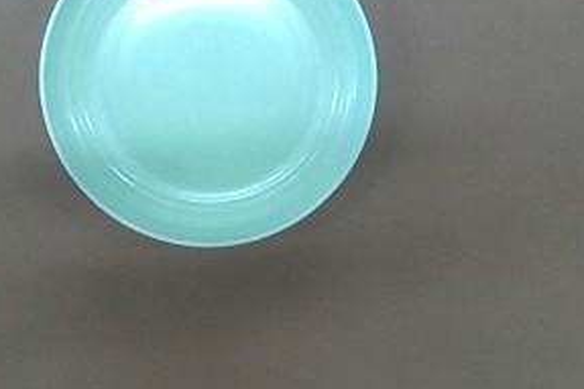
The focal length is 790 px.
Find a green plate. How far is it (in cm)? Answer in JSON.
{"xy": [208, 68], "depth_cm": 48.1}
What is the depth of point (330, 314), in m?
0.510
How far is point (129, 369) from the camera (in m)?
0.516
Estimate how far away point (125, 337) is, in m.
0.513
